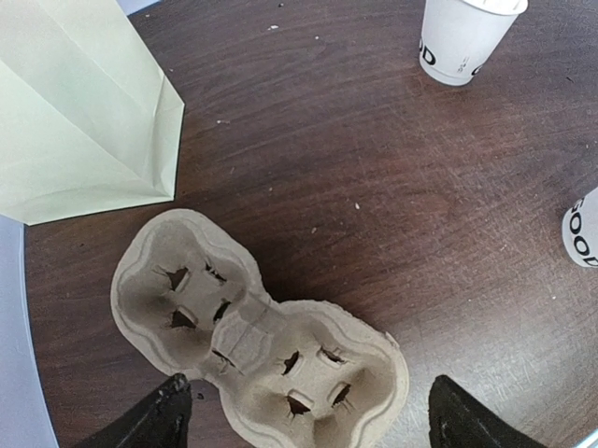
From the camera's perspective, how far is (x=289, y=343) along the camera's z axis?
20.7cm

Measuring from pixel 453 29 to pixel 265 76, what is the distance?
18.4cm

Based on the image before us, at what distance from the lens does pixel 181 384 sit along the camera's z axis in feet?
0.289

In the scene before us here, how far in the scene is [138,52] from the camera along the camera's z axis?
0.639 feet

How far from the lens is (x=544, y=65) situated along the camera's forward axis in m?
0.275

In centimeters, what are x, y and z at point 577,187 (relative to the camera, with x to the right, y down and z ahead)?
(27.5, -4.7, 23.5)

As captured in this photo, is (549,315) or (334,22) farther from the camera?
(334,22)

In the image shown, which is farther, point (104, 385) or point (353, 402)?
point (104, 385)

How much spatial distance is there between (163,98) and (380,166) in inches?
7.84

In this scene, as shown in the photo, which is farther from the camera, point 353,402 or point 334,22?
point 334,22

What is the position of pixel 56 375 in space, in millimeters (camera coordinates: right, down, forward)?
(-256, 145, 228)

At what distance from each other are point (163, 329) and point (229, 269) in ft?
0.222

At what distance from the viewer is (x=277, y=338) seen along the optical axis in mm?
190

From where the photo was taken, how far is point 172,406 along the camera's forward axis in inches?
3.11

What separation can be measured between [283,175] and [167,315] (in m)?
0.148

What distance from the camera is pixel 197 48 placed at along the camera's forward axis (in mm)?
310

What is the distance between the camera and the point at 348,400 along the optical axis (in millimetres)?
197
